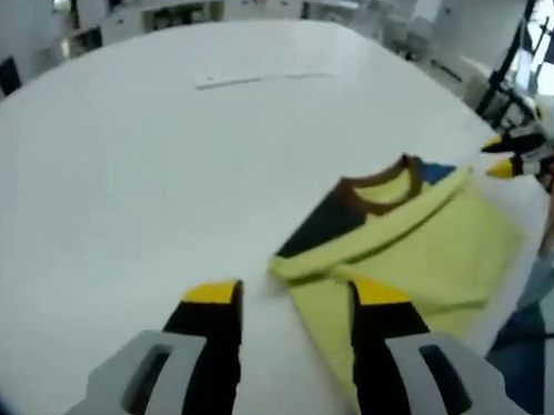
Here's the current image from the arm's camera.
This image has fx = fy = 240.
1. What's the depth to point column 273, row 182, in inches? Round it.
Approximately 10in.
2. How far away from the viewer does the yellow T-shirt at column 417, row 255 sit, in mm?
Approximately 217mm.
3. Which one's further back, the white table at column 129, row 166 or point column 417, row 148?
Point column 417, row 148.
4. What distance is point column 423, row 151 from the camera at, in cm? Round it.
Approximately 33cm.
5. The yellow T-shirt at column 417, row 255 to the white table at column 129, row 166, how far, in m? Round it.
Approximately 0.36m.
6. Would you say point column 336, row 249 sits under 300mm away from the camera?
Yep.
